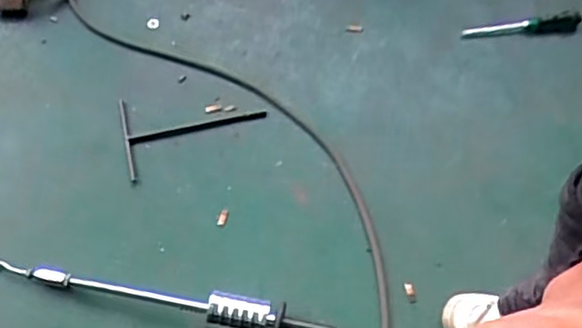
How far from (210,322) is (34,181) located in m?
0.466

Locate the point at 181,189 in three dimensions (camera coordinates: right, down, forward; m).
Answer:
(-0.211, 0.050, 1.169)

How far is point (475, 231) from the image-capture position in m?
1.152

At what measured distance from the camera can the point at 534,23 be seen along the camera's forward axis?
135.1cm

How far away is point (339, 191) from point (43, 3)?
2.941ft

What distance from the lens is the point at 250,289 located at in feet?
3.639

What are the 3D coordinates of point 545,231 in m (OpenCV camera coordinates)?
(0.470, 0.125, 1.146)

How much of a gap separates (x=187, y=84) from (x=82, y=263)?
44.6 cm

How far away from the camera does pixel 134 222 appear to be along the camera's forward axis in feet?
3.762

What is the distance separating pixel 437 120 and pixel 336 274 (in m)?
0.407

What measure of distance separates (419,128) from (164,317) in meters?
0.634

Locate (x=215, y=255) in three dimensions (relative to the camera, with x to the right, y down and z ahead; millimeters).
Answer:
(-138, 169, 1116)

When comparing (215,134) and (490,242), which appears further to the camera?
(215,134)

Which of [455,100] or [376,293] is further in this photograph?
[455,100]

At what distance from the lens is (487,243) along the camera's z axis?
1.141 metres

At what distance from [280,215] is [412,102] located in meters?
0.387

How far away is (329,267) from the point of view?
1.107 meters

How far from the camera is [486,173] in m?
1.214

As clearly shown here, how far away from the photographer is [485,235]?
3.763 feet

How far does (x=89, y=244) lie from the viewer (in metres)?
1.127

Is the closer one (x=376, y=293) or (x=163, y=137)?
(x=376, y=293)
